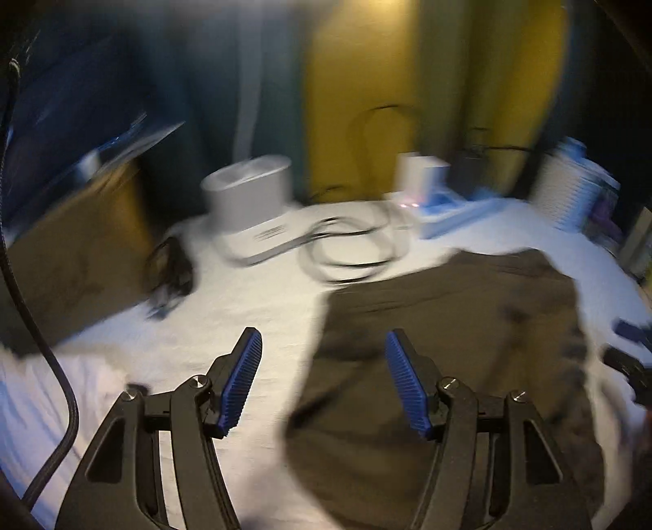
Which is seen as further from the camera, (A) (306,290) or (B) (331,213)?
(B) (331,213)

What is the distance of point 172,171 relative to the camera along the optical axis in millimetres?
243

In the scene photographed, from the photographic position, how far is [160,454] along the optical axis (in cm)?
11.8

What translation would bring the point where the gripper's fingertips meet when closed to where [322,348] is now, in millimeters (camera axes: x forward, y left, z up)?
(55, 2, -26)

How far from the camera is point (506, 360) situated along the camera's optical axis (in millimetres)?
158

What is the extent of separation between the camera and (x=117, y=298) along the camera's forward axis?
18.8 cm

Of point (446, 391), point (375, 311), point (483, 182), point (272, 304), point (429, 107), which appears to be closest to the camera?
point (446, 391)

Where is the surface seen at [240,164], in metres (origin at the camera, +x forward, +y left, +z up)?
(0.261, 0.098, 0.122)

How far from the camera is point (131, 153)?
0.150 metres

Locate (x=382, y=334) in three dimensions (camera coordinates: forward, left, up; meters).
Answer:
(0.188, -0.045, -0.050)

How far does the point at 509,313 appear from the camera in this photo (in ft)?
0.579

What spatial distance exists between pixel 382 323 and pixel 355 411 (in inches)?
3.01

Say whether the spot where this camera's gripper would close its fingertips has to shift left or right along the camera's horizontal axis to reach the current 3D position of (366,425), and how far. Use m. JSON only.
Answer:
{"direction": "right", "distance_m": 0.025}

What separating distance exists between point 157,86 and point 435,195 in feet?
1.196

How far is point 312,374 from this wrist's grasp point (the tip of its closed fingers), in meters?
0.059

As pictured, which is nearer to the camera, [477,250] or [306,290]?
[306,290]

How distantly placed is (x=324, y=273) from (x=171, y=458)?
0.718ft

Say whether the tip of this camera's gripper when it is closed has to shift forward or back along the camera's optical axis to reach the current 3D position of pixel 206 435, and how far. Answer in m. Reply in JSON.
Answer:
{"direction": "back", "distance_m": 0.075}

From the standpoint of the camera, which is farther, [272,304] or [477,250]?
[477,250]

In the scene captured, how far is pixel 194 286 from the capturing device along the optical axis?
23.2 cm

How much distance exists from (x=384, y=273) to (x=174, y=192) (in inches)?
10.64

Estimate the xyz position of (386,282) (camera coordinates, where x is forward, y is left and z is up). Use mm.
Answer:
(227, -58, -11)

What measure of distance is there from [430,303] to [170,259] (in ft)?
0.843

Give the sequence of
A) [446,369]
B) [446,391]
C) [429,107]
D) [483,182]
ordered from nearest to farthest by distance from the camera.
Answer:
1. [446,391]
2. [446,369]
3. [429,107]
4. [483,182]

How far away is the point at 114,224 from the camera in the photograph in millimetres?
150

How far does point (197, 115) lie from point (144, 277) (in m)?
0.177

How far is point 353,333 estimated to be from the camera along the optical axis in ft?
0.615
